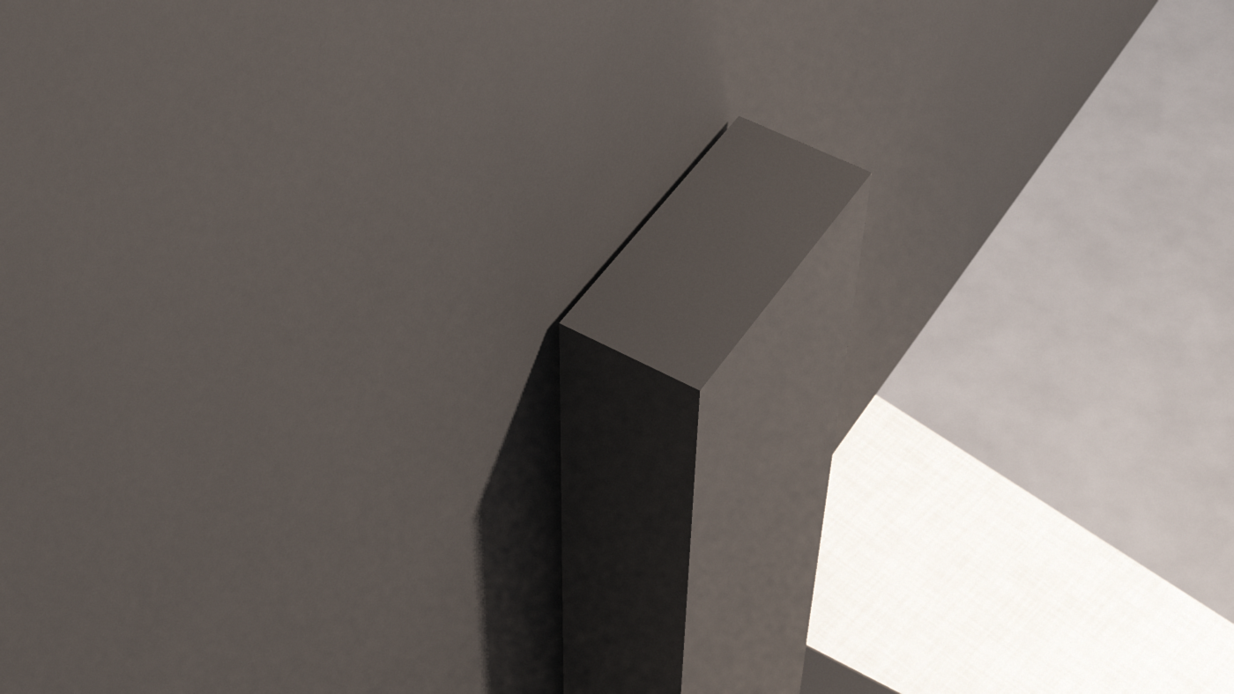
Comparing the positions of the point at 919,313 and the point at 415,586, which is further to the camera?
the point at 919,313

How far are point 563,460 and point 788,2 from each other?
0.086 metres

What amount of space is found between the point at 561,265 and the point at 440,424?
0.107ft

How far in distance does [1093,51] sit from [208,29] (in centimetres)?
40.6

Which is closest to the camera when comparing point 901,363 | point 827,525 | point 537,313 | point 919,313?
point 537,313

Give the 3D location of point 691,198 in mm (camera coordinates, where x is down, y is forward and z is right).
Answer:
(-24, 352, 12)

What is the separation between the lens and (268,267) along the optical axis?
0.833 ft

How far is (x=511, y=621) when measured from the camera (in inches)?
14.82

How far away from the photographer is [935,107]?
47.5cm

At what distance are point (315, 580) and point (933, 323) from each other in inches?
66.22

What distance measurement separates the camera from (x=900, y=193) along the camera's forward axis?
0.479 metres

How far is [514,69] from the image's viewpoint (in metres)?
0.288

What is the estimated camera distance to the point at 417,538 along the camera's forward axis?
32.5cm

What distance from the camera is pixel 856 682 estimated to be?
1.999ft

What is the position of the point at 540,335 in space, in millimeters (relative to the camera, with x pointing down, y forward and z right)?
(-2, 334, -12)

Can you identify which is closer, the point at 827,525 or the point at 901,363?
the point at 827,525

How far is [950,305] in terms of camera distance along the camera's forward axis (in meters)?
1.965

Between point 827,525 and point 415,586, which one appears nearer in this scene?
point 415,586

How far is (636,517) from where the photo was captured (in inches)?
14.13

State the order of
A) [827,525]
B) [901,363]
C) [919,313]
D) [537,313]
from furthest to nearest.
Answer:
[901,363], [827,525], [919,313], [537,313]

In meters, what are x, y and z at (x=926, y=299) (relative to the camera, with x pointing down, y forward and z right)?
(-0.012, 0.542, 0.077)

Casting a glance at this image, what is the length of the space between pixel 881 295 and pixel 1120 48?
0.160 metres

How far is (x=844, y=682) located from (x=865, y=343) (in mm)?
139
